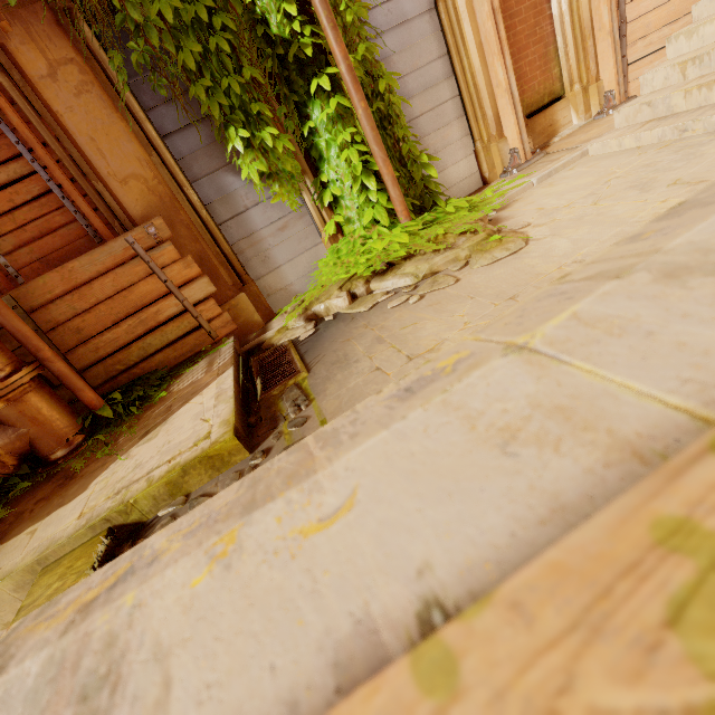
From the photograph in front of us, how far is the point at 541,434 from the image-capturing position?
216mm

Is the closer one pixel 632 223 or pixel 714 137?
pixel 632 223

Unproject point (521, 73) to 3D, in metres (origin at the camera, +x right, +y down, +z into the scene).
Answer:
(2.73, -4.74, 5.96)

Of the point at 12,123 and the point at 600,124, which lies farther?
the point at 600,124

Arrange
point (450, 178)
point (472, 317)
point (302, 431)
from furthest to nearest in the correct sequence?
point (450, 178), point (472, 317), point (302, 431)

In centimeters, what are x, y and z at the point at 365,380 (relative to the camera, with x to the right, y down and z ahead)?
(6, 17, 265)

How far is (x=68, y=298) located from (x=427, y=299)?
3972 millimetres

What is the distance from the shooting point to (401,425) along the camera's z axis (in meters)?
0.28

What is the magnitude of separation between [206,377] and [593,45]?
7.87m

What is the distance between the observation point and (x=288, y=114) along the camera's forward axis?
14.0ft

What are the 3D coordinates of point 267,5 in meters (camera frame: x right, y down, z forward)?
(-0.96, -3.77, 3.82)

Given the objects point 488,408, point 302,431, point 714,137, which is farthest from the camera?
point 714,137

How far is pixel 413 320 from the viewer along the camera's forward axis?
3.12 metres

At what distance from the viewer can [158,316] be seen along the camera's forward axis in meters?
4.43

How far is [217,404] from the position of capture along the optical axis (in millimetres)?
3018

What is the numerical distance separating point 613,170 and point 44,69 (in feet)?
19.6

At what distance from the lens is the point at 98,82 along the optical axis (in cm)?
372

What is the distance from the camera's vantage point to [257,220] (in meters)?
4.85

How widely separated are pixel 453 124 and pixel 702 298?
650 centimetres

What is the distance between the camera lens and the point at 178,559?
11.2 inches

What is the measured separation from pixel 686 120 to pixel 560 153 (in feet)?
5.91

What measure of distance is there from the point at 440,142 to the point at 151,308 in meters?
4.84

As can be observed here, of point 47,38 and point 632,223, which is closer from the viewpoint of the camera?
point 632,223
